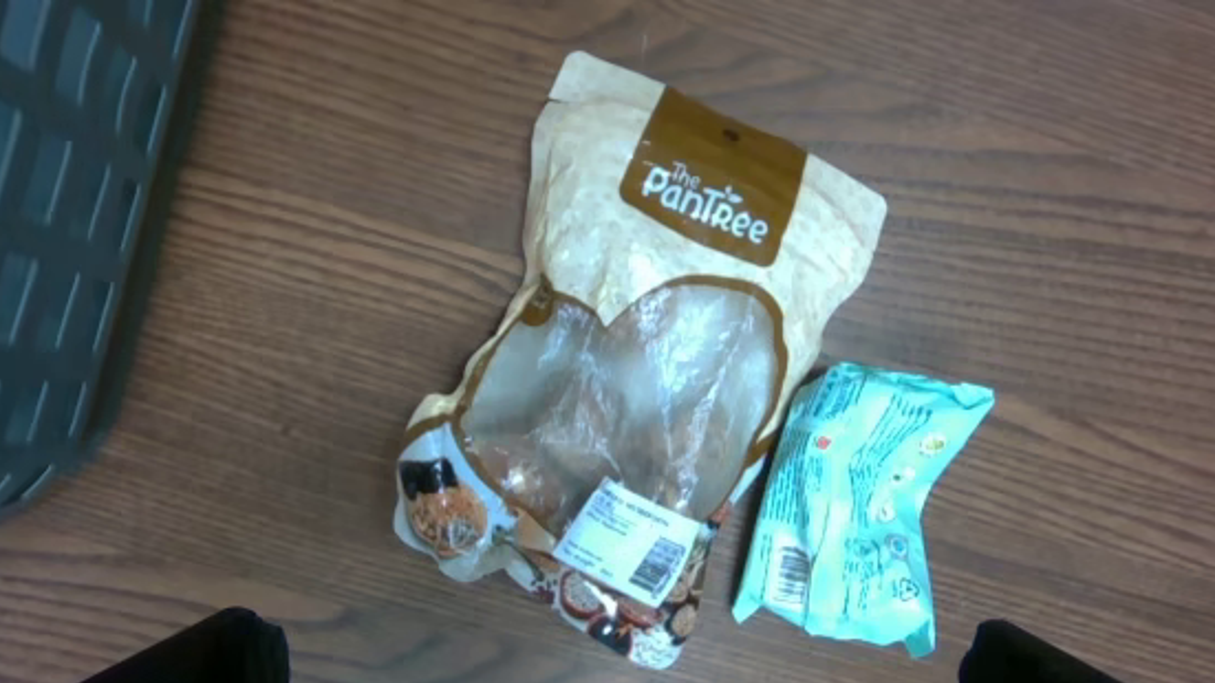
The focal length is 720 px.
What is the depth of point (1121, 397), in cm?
33.1
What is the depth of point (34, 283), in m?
0.207
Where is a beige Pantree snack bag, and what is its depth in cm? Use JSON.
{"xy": [671, 331], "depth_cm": 28.0}
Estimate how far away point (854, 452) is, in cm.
28.8
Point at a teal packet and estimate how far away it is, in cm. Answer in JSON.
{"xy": [863, 505], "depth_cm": 29.1}
